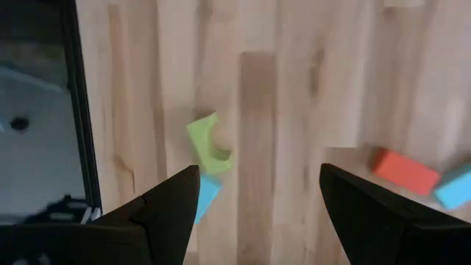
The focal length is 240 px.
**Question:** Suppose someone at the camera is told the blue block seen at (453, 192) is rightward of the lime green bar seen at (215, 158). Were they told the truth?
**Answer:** Yes.

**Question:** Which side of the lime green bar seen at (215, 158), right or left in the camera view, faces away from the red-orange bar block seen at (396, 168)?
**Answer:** Left.

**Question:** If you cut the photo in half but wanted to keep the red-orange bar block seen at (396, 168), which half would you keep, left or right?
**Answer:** Right.

